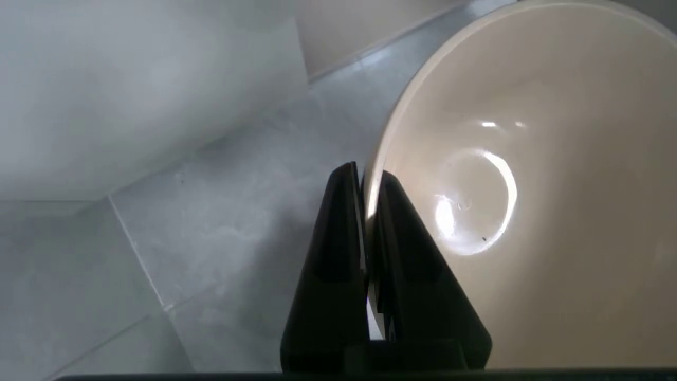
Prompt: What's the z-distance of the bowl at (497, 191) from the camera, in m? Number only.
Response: 0.157

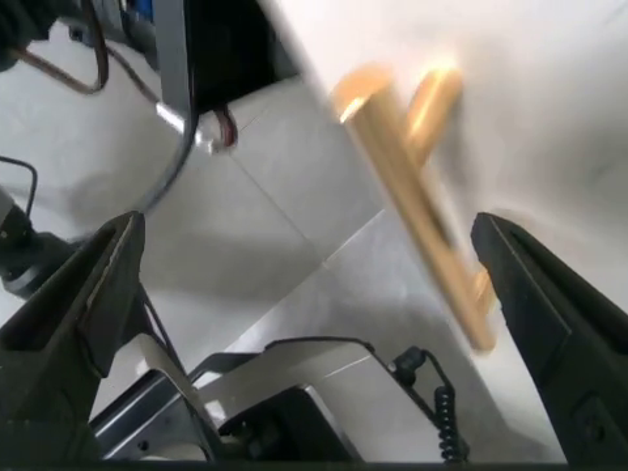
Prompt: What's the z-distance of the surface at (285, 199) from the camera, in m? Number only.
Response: 0.838

